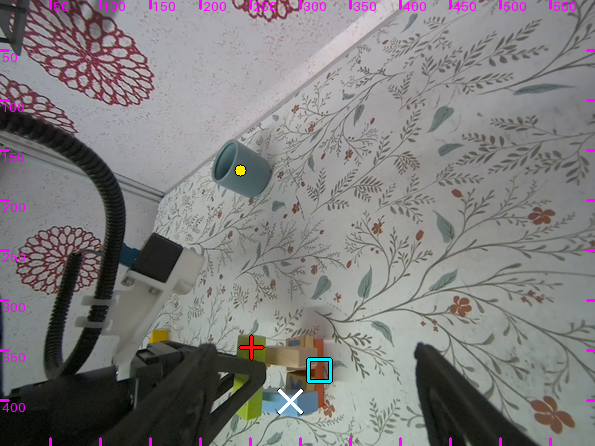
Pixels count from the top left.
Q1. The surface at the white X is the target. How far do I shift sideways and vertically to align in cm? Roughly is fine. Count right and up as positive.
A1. [-2, -15]

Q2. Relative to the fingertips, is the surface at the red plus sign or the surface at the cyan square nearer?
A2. surface at the red plus sign

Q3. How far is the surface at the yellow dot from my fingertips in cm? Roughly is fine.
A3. 35

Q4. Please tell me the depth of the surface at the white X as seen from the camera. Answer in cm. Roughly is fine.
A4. 22

